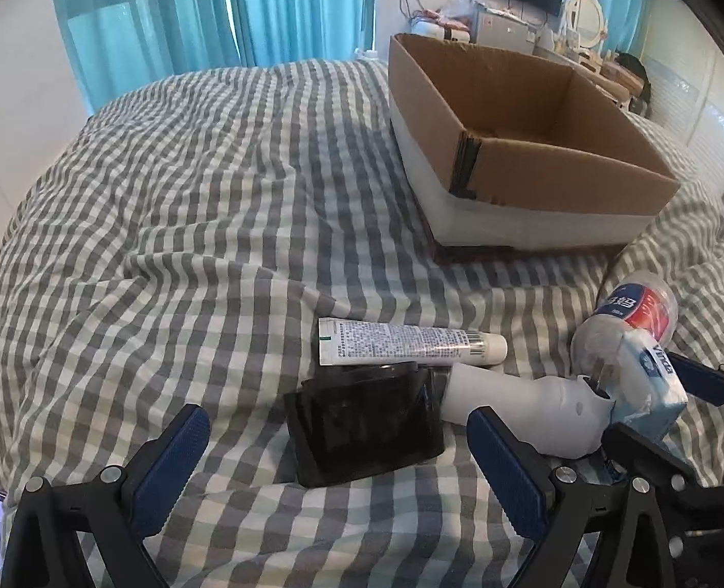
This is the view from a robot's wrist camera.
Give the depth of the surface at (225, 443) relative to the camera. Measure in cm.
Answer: approximately 13.7 cm
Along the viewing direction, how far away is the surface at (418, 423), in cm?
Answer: approximately 12.8 cm
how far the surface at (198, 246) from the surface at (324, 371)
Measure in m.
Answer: approximately 0.130 m
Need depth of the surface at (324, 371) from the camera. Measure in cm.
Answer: approximately 15.9 cm
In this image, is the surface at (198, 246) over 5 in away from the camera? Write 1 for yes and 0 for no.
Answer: 1
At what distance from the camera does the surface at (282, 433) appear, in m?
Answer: approximately 0.145 m
